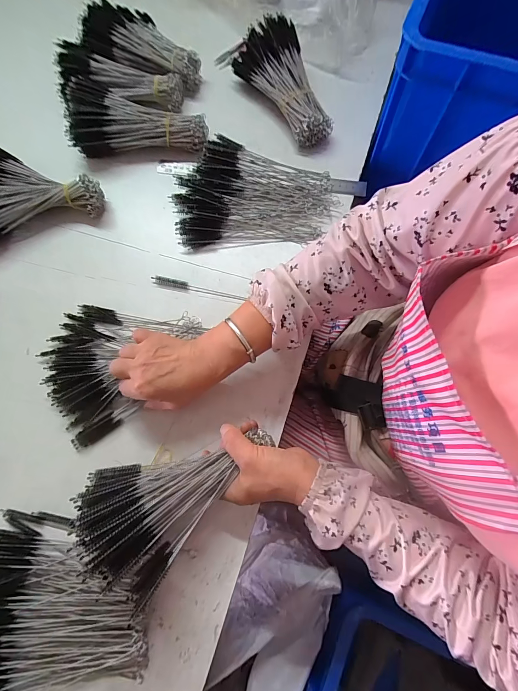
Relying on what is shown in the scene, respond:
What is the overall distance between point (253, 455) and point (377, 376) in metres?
0.18

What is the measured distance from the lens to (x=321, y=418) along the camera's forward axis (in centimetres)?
46.7

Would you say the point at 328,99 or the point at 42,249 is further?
the point at 328,99

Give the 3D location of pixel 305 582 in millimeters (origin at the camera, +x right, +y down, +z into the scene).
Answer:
(79, 406, 554)

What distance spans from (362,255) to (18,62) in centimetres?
90.6

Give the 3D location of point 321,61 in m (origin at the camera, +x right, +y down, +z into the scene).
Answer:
(0.109, -0.493, 0.562)

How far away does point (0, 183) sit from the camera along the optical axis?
1.545 feet

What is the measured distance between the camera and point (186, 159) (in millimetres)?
524

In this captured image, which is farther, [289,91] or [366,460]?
[289,91]

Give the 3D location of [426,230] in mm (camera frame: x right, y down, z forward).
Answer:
(131, -90, 253)

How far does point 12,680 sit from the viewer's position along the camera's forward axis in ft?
1.08

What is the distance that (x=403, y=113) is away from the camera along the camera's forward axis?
0.43 m

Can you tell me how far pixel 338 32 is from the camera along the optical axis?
20.98 inches

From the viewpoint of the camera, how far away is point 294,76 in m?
0.51

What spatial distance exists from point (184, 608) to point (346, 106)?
2.691ft

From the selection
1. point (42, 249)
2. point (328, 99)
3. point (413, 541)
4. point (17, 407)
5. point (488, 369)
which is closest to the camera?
point (488, 369)

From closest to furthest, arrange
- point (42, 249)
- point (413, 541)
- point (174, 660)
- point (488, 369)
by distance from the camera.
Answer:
point (488, 369)
point (413, 541)
point (174, 660)
point (42, 249)

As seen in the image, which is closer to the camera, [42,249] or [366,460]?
[366,460]

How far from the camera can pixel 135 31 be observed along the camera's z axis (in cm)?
55.1

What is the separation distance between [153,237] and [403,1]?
661 millimetres

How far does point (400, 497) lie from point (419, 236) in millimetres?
293

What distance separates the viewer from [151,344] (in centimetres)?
36.5

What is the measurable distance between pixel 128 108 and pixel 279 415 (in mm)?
510
